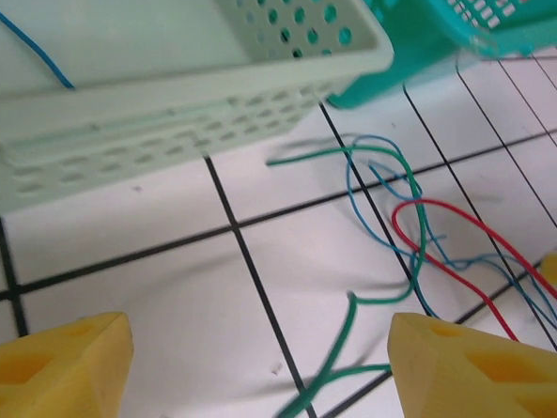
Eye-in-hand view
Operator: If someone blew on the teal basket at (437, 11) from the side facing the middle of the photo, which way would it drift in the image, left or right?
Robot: Right
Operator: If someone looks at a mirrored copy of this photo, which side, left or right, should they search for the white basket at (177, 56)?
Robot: Right
